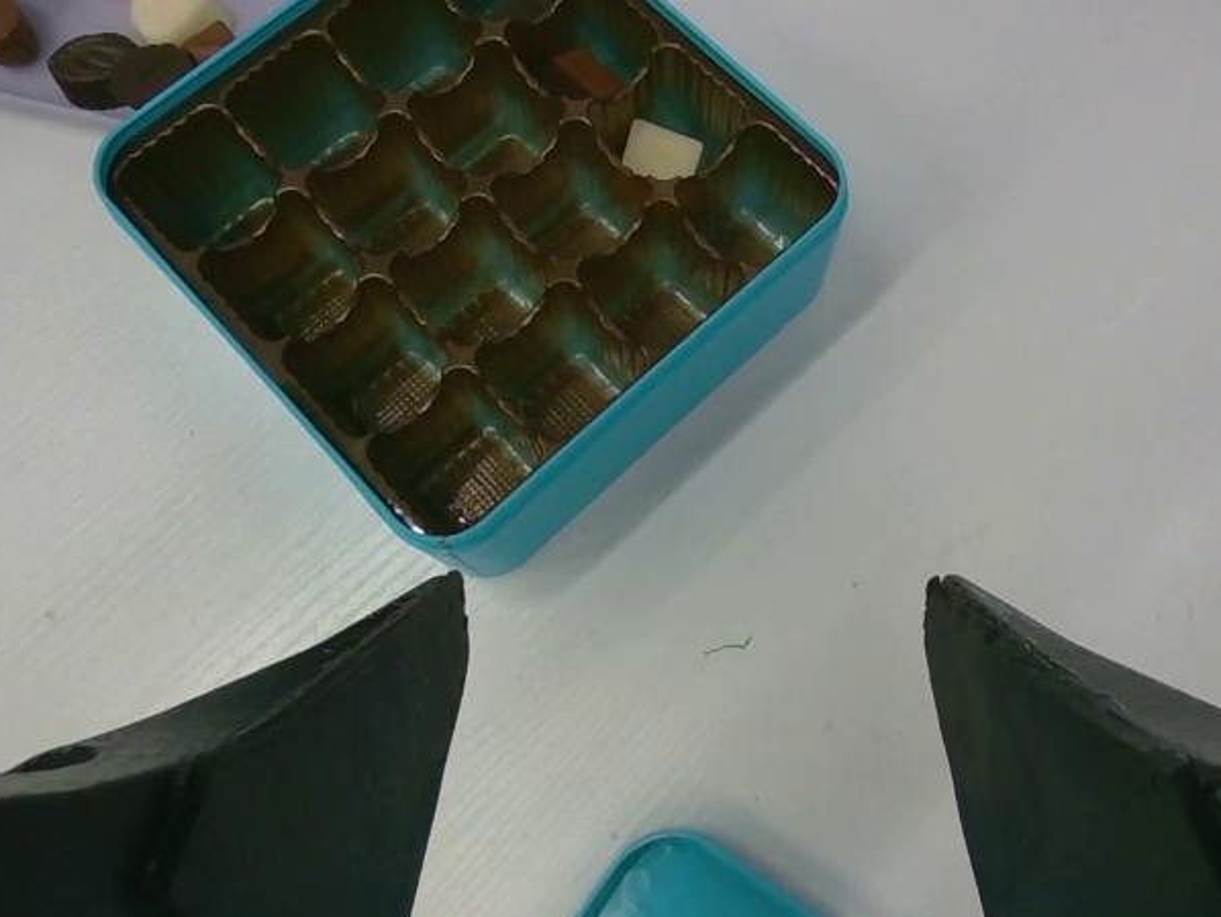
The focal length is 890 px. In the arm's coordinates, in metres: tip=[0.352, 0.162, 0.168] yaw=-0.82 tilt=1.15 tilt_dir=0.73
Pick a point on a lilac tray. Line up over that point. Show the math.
Lilac tray: at (11, 82)
Where the gripper would land: (679, 662)
Gap right in the picture ≈ -0.265 m
Gap up in the picture ≈ 0.222 m
Picture right, in the arm's axes = (cos(yaw), sin(yaw)) = (cos(-0.82), sin(-0.82)) = (0.682, -0.731)
Picture up, in the arm's axes = (-sin(yaw), cos(yaw)) = (0.731, 0.682)
Move = gap right × picture right + gap up × picture up = -0.265 × (0.682, -0.731) + 0.222 × (0.731, 0.682) = (-0.018, 0.345) m
Goal = tip + move = (0.352, 0.162) + (-0.018, 0.345) = (0.334, 0.507) m
Distance to move = √((-0.018)² + 0.345²) = 0.345 m
Lined up already (within 0.02 m)? 0.345 ≥ 0.02, so no
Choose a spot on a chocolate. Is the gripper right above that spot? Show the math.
Chocolate: at (143, 72)
Where the gripper would land: (679, 662)
Gap right in the picture ≈ -0.200 m
Gap up in the picture ≈ 0.212 m
Picture right, in the arm's axes = (cos(yaw), sin(yaw)) = (cos(-0.82), sin(-0.82)) = (0.682, -0.731)
Picture up, in the arm's axes = (-sin(yaw), cos(yaw)) = (0.731, 0.682)
Move = gap right × picture right + gap up × picture up = -0.200 × (0.682, -0.731) + 0.212 × (0.731, 0.682) = (0.019, 0.291) m
Goal = tip + move = (0.352, 0.162) + (0.019, 0.291) = (0.371, 0.453) m
Distance to move = √(0.019² + 0.291²) = 0.292 m
Lined up (within 0.02 m)? 0.292 ≥ 0.02, so no
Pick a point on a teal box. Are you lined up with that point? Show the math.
Teal box: at (486, 295)
Where the gripper would land: (679, 662)
Gap right in the picture ≈ -0.072 m
Gap up in the picture ≈ 0.133 m
Picture right, in the arm's axes = (cos(yaw), sin(yaw)) = (cos(-0.82), sin(-0.82)) = (0.682, -0.731)
Picture up, in the arm's axes = (-sin(yaw), cos(yaw)) = (0.731, 0.682)
Move = gap right × picture right + gap up × picture up = -0.072 × (0.682, -0.731) + 0.133 × (0.731, 0.682) = (0.048, 0.143) m
Goal = tip + move = (0.352, 0.162) + (0.048, 0.143) = (0.400, 0.305) m
Distance to move = √(0.048² + 0.143²) = 0.151 m
Lined up (within 0.02 m)? 0.151 ≥ 0.02, so no
